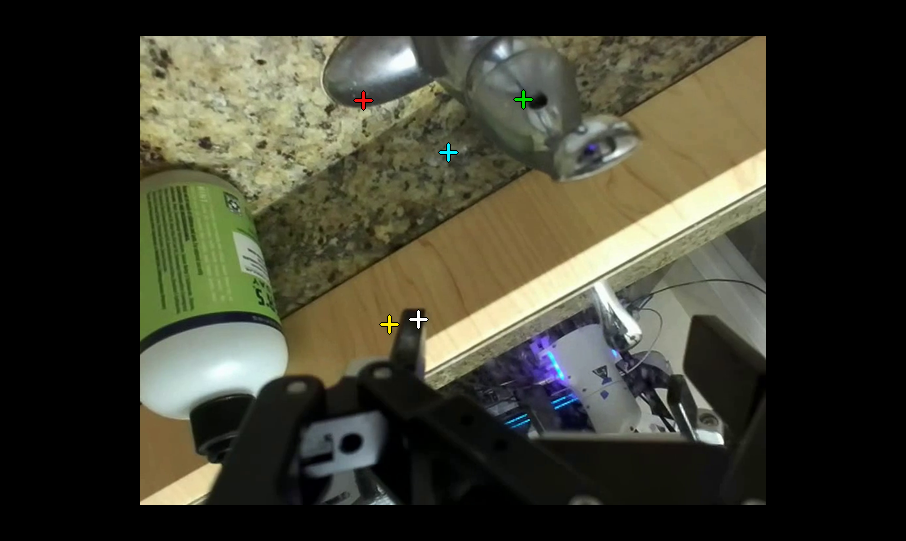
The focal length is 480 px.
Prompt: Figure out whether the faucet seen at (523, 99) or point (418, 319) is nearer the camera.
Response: point (418, 319)

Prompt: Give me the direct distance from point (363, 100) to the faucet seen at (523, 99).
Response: about 10.8 cm

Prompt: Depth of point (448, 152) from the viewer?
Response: about 27.3 cm

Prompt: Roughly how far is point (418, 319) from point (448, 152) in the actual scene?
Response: about 15.1 cm

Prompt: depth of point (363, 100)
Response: about 25.8 cm

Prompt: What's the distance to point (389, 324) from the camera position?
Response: about 24.9 cm

